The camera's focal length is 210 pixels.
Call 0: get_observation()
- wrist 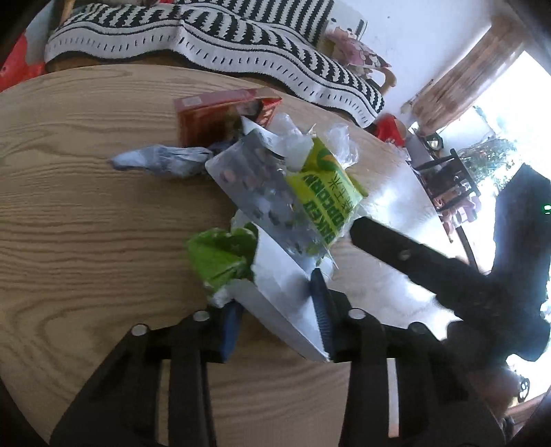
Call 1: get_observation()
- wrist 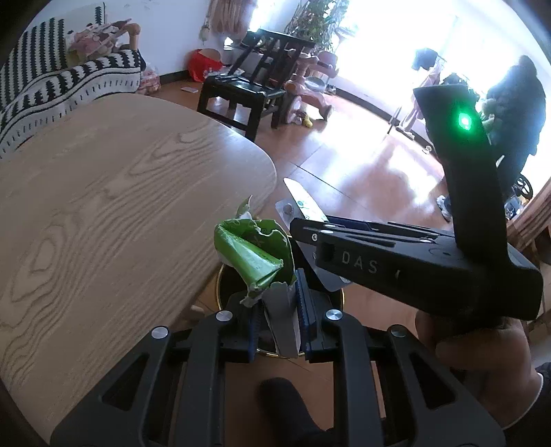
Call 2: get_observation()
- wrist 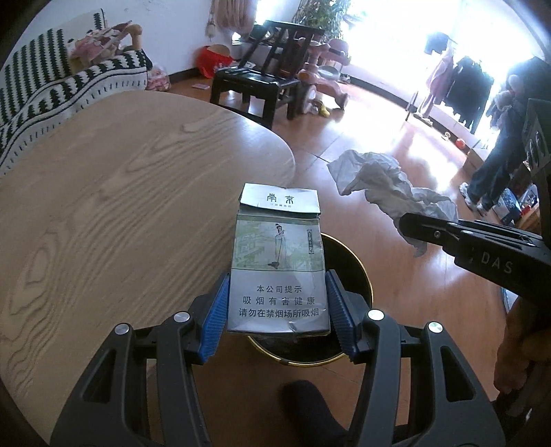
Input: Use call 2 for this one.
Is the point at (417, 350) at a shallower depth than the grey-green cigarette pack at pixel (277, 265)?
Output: Yes.
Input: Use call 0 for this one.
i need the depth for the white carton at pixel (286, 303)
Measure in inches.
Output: 4.1
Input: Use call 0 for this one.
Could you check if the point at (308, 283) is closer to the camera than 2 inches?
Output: No.
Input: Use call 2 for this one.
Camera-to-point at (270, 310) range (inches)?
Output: 4.1
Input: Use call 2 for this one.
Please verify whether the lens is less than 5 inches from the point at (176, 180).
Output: No.
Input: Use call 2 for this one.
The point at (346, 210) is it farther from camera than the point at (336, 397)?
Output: Yes.
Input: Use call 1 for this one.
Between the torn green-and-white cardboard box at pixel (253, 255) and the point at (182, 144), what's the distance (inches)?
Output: 9.0
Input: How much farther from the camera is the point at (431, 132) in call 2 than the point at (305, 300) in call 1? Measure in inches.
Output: 74.8
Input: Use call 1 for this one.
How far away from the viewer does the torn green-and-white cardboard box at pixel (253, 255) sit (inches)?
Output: 3.8
